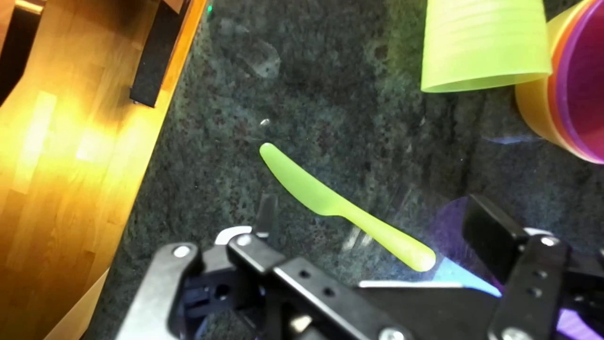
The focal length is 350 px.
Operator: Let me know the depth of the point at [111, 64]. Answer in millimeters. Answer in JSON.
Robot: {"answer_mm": 1075}
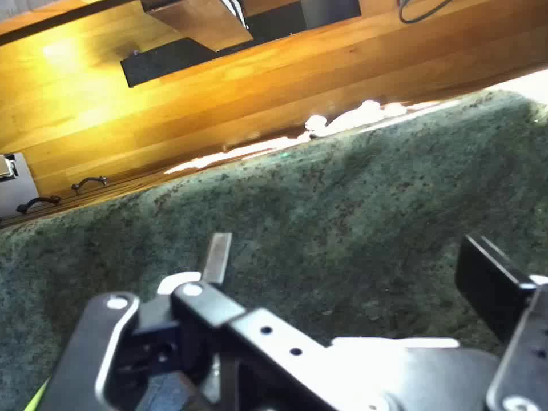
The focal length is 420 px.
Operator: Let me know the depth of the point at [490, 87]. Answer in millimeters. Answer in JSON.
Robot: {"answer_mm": 304}
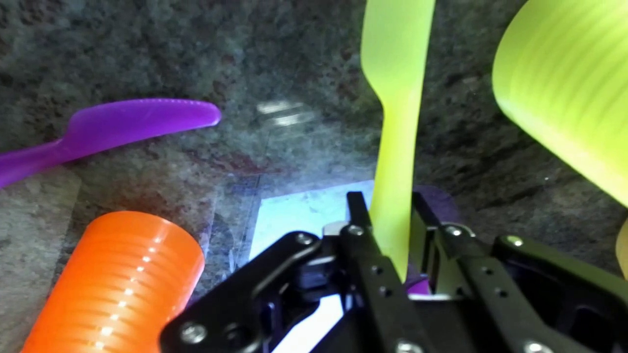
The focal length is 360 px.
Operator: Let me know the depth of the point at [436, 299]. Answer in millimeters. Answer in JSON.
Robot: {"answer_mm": 96}
